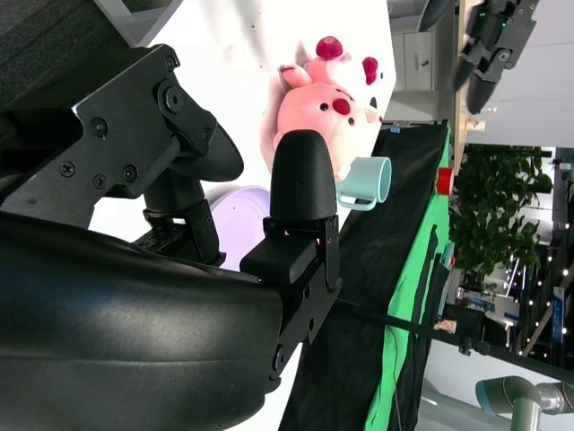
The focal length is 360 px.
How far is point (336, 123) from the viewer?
0.43 m

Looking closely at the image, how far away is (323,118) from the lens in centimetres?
43.5

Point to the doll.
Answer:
[324,108]
